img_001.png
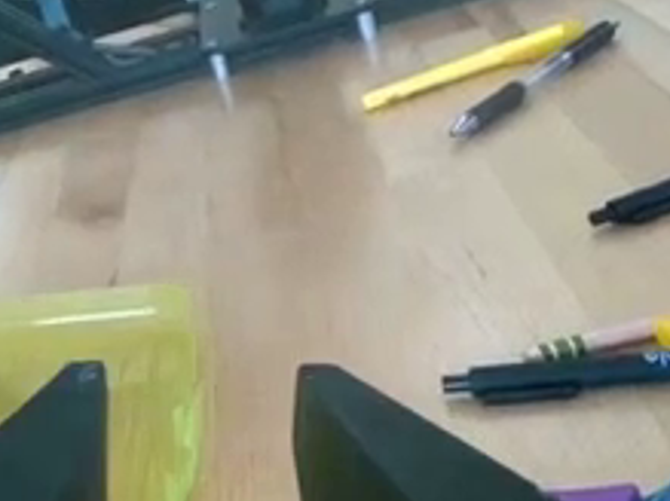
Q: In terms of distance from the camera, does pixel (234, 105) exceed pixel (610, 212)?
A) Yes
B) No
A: A)
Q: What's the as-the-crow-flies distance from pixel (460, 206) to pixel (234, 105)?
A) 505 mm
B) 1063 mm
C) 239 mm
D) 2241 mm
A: C)
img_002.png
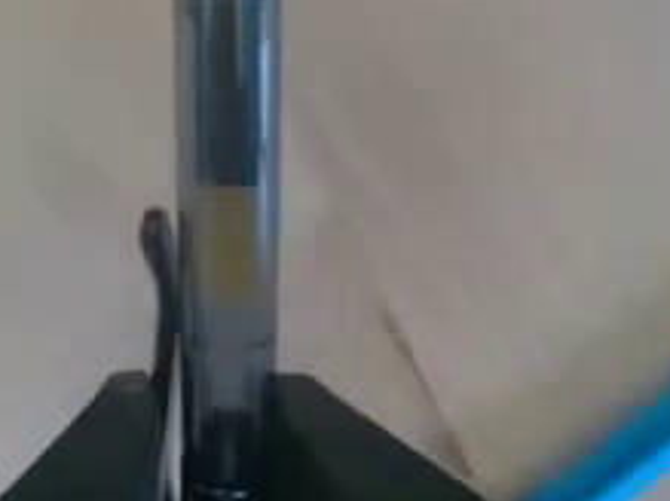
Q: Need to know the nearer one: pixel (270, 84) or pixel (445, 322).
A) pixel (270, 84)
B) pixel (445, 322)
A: A)
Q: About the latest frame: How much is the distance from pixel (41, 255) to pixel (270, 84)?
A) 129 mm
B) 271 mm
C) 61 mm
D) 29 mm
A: C)
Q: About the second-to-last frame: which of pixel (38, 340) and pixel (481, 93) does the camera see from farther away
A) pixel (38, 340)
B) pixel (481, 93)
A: B)
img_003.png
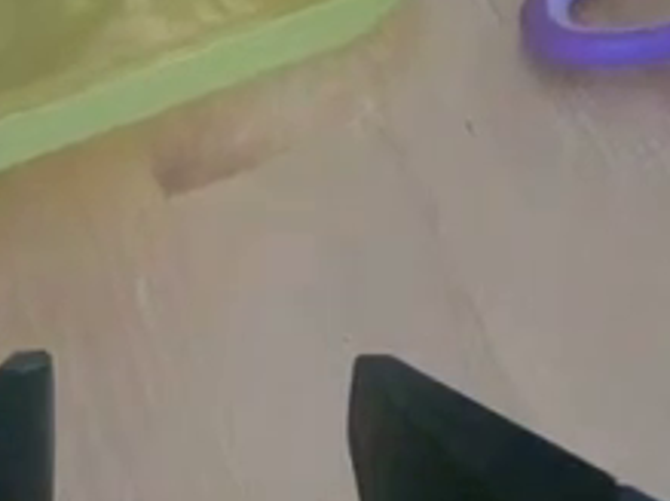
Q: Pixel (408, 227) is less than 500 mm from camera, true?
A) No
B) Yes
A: B)
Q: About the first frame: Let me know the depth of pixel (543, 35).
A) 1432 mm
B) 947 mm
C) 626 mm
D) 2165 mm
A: C)
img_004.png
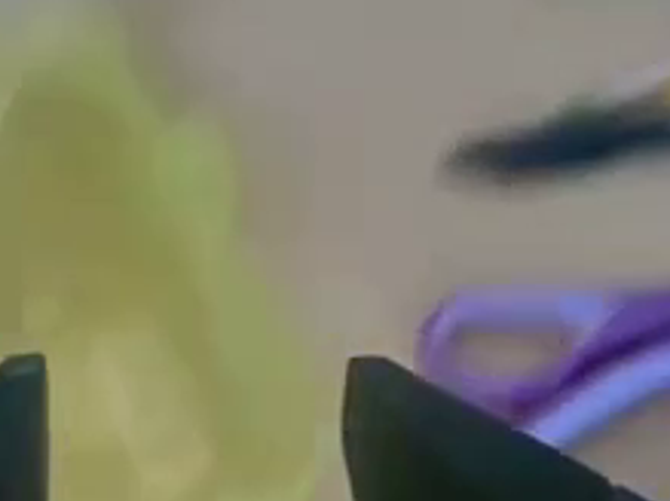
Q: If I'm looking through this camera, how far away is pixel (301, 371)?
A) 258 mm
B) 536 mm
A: A)
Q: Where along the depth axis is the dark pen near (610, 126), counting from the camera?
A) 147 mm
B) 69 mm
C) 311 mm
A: C)
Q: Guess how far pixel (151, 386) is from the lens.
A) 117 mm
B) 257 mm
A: B)
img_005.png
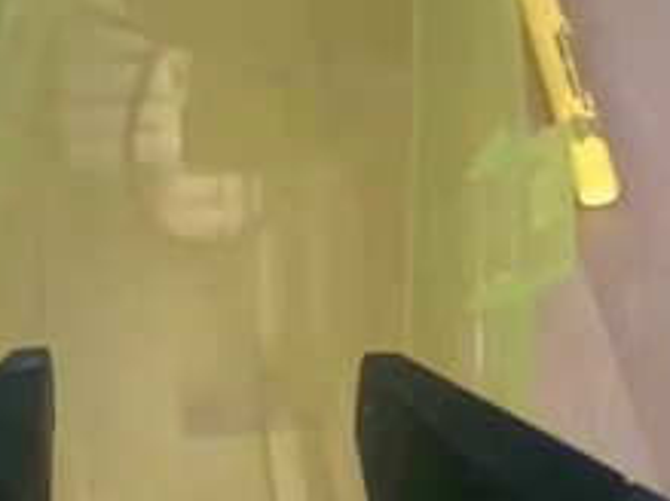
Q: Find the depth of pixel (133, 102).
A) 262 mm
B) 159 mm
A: A)
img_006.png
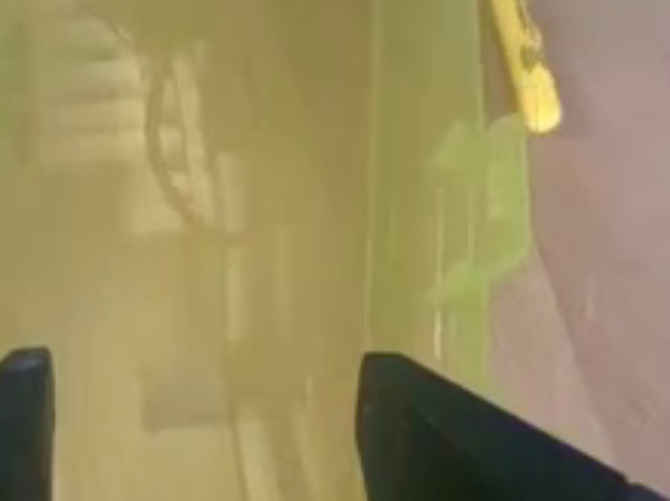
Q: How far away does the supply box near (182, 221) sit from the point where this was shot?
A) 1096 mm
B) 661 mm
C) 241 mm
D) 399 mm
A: C)
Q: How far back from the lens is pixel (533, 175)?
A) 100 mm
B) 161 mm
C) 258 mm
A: C)
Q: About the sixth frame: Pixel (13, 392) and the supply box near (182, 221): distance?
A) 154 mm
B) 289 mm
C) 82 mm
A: A)
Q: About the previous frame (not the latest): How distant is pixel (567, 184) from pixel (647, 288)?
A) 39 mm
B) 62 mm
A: A)
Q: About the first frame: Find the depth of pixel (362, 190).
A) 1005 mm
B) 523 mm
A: B)
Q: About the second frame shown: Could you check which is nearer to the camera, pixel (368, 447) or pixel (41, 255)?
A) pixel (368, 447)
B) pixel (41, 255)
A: A)
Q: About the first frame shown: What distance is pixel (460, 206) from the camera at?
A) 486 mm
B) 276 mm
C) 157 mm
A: A)
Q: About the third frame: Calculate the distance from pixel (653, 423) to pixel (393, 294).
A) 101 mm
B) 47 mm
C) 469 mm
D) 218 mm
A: B)
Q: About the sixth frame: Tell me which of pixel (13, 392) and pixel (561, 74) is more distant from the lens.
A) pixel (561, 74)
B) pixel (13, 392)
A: A)
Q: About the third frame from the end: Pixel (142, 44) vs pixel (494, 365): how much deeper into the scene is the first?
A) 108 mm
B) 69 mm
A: A)
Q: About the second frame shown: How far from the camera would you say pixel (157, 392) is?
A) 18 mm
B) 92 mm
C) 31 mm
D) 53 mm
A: B)
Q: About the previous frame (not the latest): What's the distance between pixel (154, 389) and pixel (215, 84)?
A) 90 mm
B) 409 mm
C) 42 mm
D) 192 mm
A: A)
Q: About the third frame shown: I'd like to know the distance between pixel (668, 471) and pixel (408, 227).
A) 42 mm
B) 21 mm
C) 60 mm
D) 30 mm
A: C)
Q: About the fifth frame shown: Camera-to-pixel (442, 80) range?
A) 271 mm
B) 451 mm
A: A)
